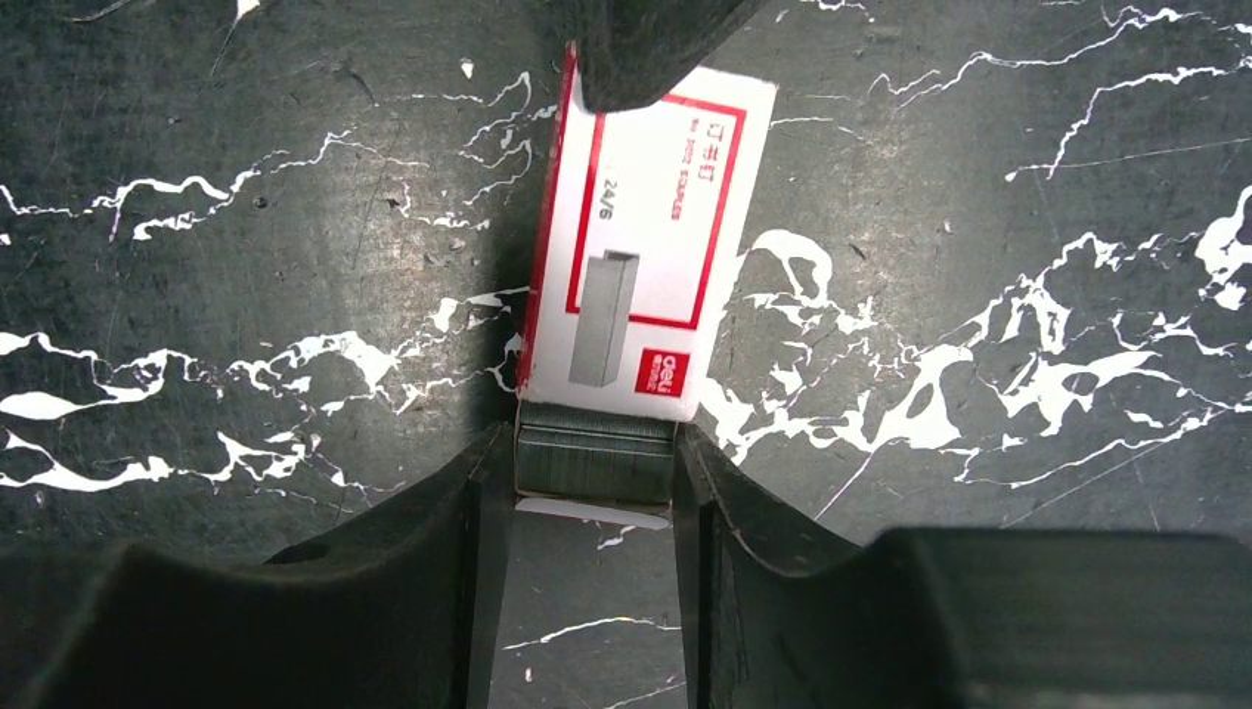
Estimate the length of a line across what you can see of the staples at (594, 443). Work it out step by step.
Real span ~ 2.0 cm
Endpoints: (587, 501), (599, 412)
Span in pixels = sqrt((599 - 587)**2 + (501 - 412)**2) = 90 px
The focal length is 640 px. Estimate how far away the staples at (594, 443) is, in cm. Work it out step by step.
Distance = focal length * real span / span in pixels = 640 * 2.0 / 90 = 14.2 cm
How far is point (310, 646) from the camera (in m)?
0.052
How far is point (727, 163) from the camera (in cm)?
11.9
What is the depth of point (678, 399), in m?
0.135
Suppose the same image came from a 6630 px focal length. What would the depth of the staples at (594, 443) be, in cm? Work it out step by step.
Distance = focal length * real span / span in pixels = 6630 * 2.0 / 90 = 147.3 cm
